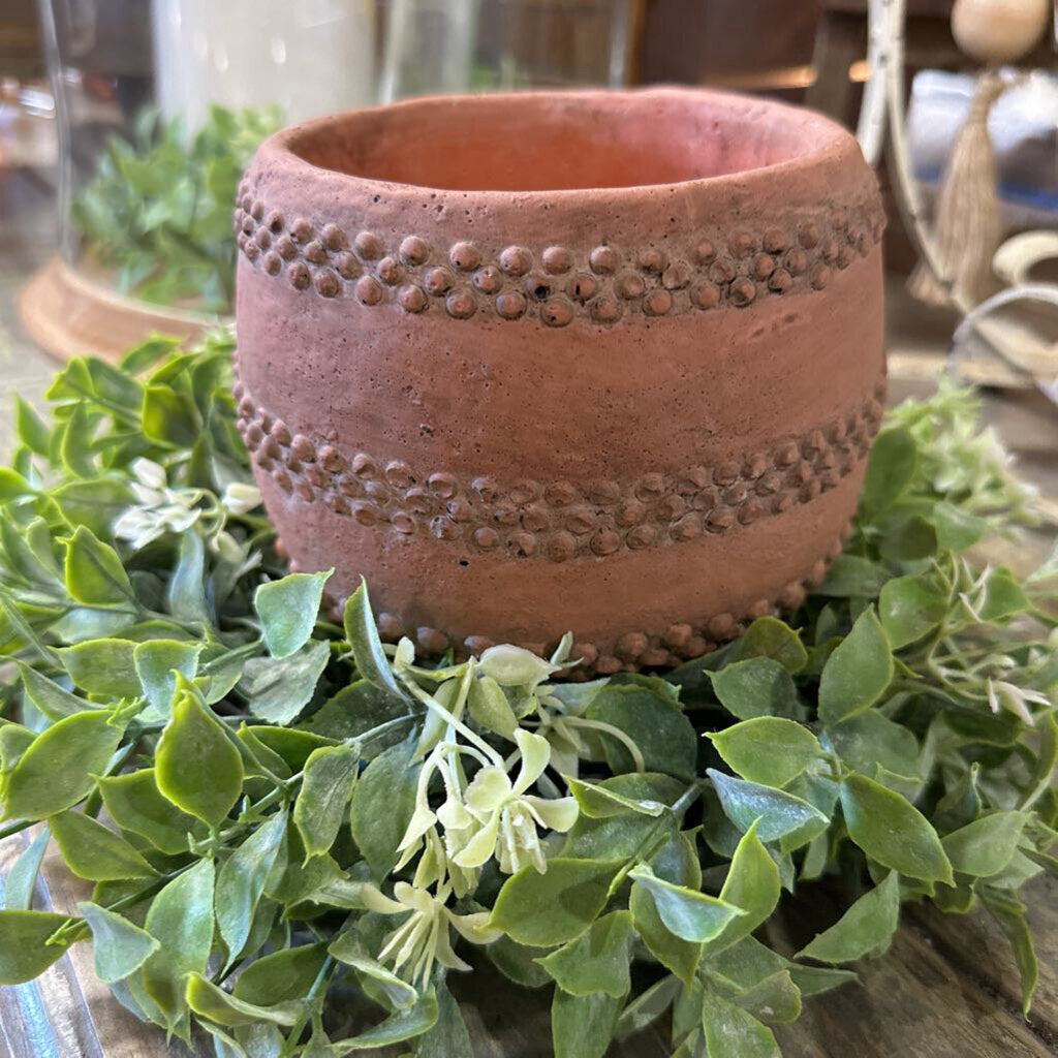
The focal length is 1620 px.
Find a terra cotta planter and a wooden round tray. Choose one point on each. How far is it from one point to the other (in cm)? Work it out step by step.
Terra cotta planter: at (563, 364), depth ≈ 34.1 cm
Wooden round tray: at (96, 315), depth ≈ 67.5 cm
Offset across the image ≈ 19.5 cm
Depth offset = 67.5 - 34.1 = 33.4 cm
Total distance = sqrt(offset across the image^2 + depth offset^2) = sqrt(19.5^2 + 33.4^2) = 38.7 cm
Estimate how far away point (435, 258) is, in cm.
34.0
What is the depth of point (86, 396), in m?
0.443
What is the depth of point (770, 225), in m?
0.348
